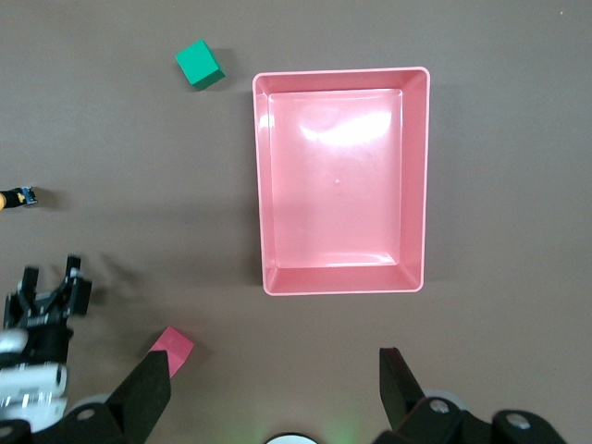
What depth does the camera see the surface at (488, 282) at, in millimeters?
629 millimeters

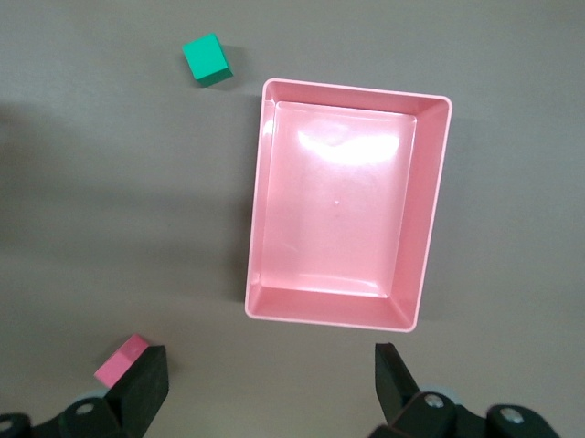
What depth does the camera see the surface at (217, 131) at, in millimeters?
538 millimeters

